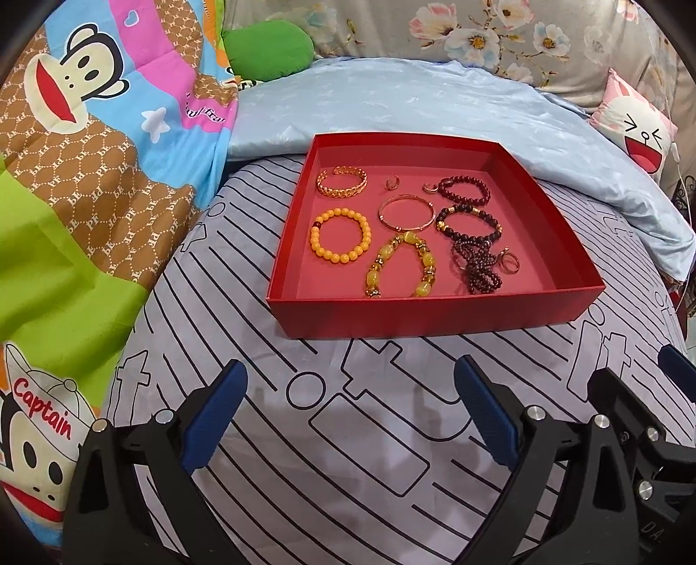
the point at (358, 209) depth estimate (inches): 10.4
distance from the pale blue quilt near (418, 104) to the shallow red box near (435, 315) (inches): 16.9
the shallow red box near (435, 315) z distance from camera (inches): 6.0
